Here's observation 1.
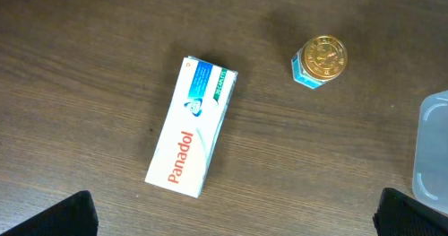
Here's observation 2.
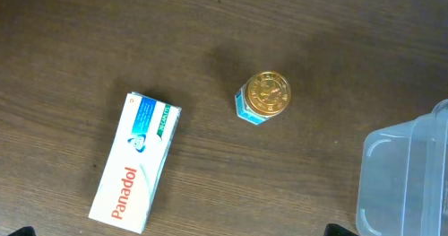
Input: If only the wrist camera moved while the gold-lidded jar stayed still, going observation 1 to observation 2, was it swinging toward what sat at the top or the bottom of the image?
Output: the top
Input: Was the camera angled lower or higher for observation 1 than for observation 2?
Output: lower
